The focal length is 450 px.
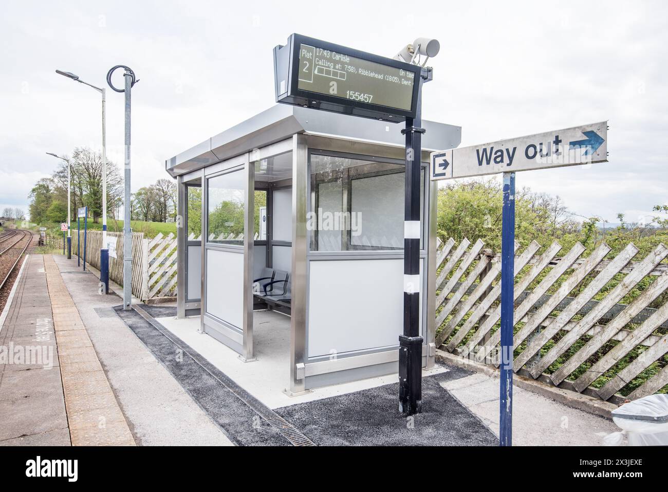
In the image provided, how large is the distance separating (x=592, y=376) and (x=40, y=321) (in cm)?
826

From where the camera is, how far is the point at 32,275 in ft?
51.4

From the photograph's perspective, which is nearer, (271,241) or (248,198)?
(248,198)

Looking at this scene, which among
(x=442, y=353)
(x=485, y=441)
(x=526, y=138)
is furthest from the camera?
(x=442, y=353)

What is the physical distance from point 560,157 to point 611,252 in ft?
8.06

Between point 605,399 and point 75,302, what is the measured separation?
1008 centimetres

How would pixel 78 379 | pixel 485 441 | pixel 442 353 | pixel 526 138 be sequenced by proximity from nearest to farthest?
pixel 526 138 < pixel 485 441 < pixel 78 379 < pixel 442 353

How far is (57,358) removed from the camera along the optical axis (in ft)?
18.2

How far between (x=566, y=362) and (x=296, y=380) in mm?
2572

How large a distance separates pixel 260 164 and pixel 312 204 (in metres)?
2.65

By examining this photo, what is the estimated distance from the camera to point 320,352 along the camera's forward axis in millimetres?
4668

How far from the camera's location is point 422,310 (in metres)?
5.31

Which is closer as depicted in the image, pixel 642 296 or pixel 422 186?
pixel 642 296

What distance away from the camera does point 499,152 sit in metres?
2.71

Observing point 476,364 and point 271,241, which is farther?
point 271,241

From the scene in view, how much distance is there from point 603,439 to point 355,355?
2339 millimetres

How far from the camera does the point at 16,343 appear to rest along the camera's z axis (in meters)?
6.25

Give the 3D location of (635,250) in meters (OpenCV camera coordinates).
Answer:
(2.56, 0.04, 3.82)

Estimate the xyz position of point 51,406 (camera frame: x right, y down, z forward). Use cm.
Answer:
(-253, 144, 402)

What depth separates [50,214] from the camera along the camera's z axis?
43.3 metres

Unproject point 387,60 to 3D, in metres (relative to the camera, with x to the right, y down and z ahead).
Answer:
(0.42, -1.45, 3.54)

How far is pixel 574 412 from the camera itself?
392 cm
